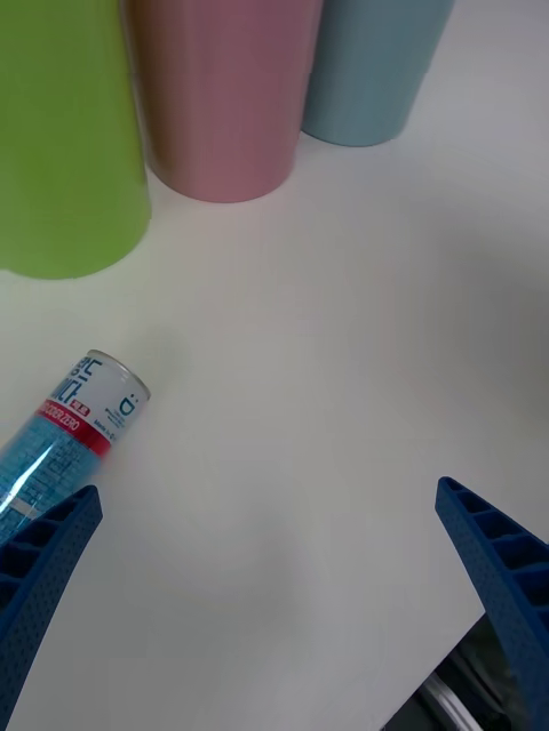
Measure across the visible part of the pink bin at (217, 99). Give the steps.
Actual size: about 12.9 cm
Edges: (141, 101), (303, 101)
Size in the image = 303 - 141 = 162 px
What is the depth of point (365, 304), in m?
0.366
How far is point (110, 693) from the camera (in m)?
0.227
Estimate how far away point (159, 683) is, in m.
0.231
